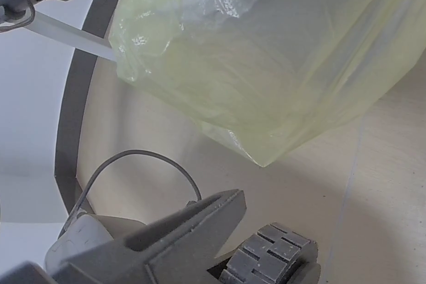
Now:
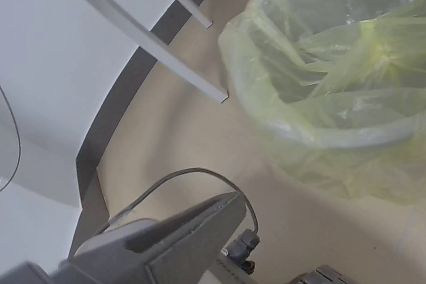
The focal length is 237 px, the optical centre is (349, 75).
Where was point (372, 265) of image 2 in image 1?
[325, 214]
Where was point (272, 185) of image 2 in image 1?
[218, 148]
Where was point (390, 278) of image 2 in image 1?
[345, 225]
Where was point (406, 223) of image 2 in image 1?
[352, 165]
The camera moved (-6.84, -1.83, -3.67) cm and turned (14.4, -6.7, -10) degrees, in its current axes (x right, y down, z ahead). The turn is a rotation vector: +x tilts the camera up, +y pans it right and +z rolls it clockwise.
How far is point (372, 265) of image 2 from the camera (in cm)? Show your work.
In image 1: (325, 214)
Lens distortion: too large to triangulate
Depth ≈ 26.8 cm
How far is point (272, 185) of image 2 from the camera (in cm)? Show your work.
In image 1: (218, 148)
Lens distortion: too large to triangulate
Depth ≈ 37.2 cm
